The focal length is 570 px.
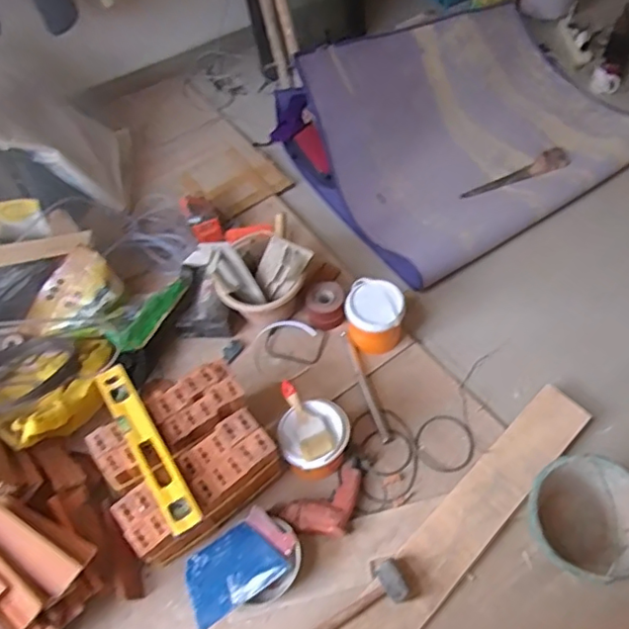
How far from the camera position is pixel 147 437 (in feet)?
4.313

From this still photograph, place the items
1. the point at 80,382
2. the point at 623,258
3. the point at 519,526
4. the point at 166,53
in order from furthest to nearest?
1. the point at 166,53
2. the point at 623,258
3. the point at 80,382
4. the point at 519,526

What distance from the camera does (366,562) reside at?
136.1cm

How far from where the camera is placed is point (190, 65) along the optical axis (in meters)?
2.393

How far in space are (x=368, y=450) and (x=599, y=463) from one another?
571 millimetres

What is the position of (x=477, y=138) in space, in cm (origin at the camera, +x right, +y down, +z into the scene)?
(60.9, -65.0, 207.2)

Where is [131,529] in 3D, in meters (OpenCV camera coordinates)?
(-0.370, 0.443, 1.230)

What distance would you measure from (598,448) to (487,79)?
150.2 centimetres

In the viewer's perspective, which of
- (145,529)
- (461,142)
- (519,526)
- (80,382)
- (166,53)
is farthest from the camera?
(166,53)

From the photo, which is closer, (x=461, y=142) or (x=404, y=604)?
(x=404, y=604)

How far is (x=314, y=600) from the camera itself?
133.1 cm

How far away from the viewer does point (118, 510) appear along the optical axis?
4.099 ft

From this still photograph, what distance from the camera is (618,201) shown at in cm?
195.8

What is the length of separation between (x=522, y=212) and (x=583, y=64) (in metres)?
0.914

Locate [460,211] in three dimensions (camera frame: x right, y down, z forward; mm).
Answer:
(507, -354, 1926)

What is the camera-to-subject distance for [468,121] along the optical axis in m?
2.100

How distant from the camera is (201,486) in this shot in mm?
1278

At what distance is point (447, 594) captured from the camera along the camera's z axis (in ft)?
4.297

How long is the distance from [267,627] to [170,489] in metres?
0.393

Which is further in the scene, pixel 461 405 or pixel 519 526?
pixel 461 405

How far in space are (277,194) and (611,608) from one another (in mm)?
1589

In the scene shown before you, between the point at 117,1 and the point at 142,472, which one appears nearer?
the point at 142,472

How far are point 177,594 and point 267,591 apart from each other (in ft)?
0.737
